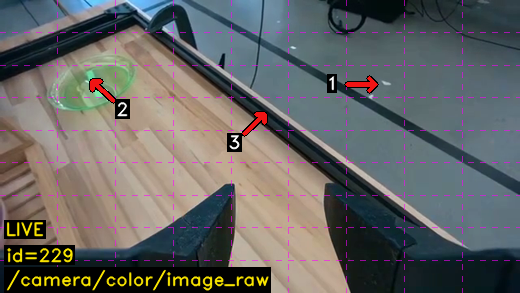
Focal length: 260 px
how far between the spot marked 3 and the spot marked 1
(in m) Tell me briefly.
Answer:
Estimated: 1.526 m.
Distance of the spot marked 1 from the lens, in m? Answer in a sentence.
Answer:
The spot marked 1 sits about 1.694 m away.
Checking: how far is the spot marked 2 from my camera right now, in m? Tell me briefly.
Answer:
Roughly 0.505 m.
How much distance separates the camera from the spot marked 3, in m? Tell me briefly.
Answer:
Somewhere near 0.409 m.
